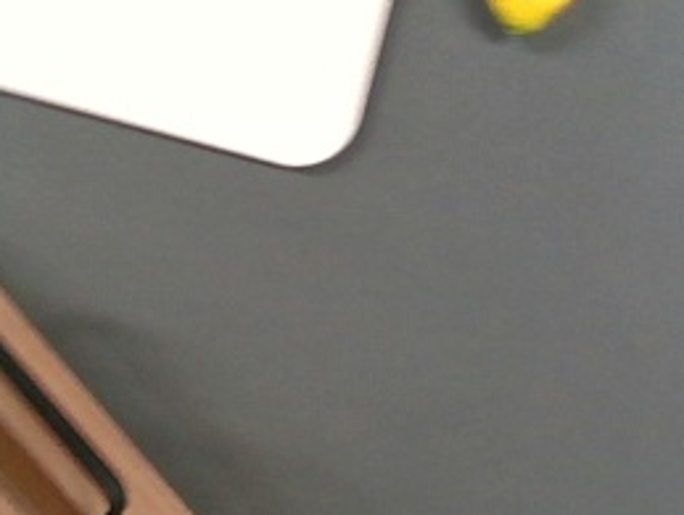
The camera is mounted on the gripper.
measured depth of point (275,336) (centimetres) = 61.3
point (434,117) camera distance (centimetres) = 58.8
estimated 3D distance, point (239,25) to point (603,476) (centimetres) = 34.5
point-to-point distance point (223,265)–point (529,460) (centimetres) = 22.0
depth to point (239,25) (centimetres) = 58.6
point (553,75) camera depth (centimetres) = 58.0
